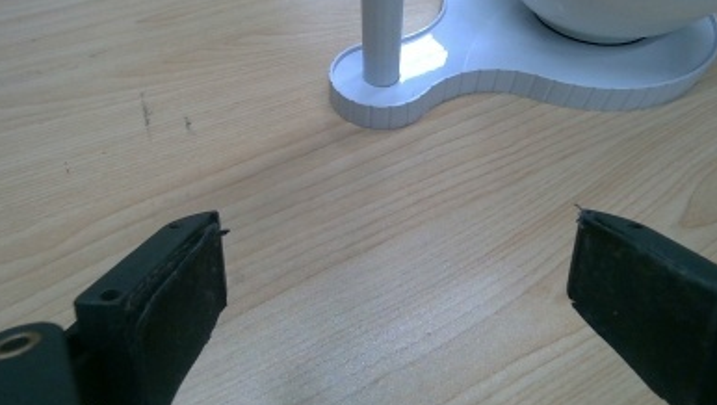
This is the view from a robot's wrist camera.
Q: Which is nearer to the camera, would you say: the surface at (x=132, y=378) or the surface at (x=229, y=383)?
A: the surface at (x=132, y=378)
Q: depth from camera for the surface at (x=234, y=355)
A: 0.213m
Q: Let me know the depth of the surface at (x=195, y=240).
A: 0.085m
Q: Range to the surface at (x=394, y=363)?
A: 0.196m
